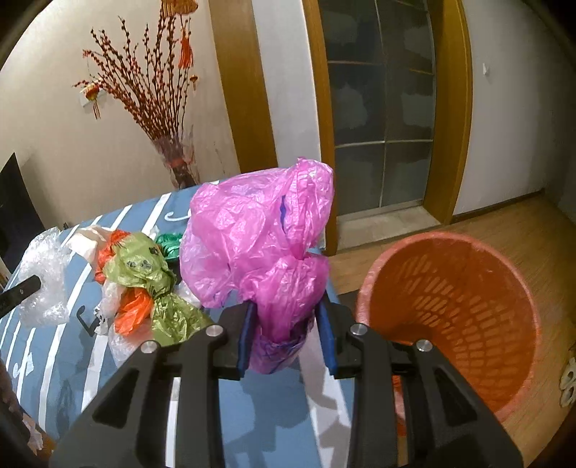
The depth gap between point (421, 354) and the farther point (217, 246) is 6.3 cm.
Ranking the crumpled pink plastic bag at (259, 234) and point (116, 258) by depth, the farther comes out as point (116, 258).
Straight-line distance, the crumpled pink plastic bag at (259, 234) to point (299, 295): 3.7 cm.
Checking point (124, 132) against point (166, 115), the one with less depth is point (166, 115).
